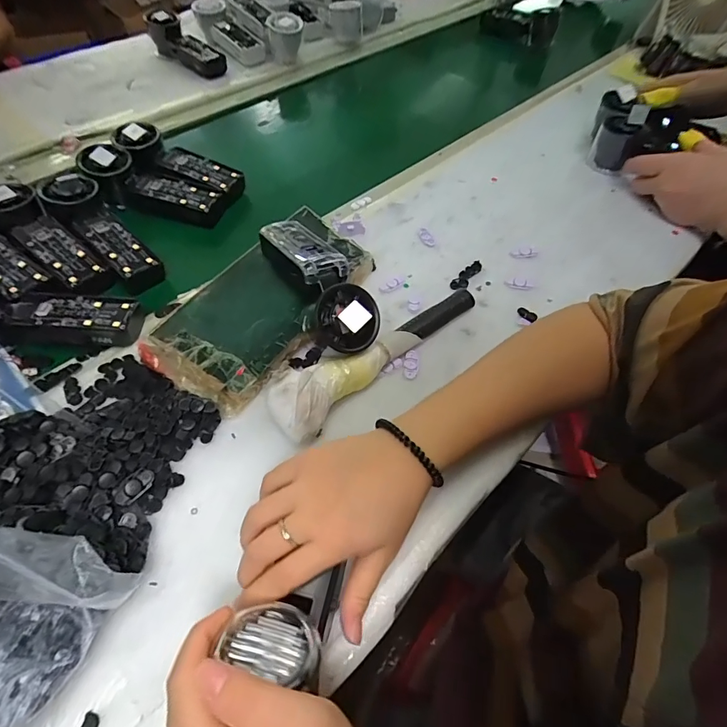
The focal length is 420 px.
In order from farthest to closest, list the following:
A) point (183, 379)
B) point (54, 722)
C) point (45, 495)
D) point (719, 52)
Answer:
point (719, 52) > point (183, 379) > point (45, 495) > point (54, 722)

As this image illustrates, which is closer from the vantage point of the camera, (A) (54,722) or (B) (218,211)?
(A) (54,722)

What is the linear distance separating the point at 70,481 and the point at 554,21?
1162 mm

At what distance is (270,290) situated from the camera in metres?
0.412

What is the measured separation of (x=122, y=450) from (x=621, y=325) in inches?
15.33

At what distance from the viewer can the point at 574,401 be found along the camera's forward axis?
32.2 centimetres

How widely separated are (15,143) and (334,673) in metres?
0.759

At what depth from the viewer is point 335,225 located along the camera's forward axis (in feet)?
1.566

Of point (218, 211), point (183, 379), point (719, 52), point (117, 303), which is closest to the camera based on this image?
point (183, 379)

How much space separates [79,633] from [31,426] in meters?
0.160

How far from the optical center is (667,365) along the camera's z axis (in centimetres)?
27.2

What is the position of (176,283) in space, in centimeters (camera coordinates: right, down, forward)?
(-26.8, -11.5, 60.0)

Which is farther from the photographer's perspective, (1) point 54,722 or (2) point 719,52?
(2) point 719,52

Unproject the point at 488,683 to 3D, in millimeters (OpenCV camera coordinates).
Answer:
(123, 313, 409)

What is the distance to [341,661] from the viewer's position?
26.5 centimetres

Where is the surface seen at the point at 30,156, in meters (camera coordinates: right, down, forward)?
(-0.455, -0.283, 0.572)

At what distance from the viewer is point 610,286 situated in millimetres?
457

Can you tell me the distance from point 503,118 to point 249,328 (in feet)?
1.819

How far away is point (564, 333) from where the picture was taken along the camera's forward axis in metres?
0.331

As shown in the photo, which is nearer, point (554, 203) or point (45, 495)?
point (45, 495)

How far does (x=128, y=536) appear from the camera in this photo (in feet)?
0.940

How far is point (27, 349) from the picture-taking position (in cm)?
40.0

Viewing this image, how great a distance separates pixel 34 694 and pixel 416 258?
0.455 m
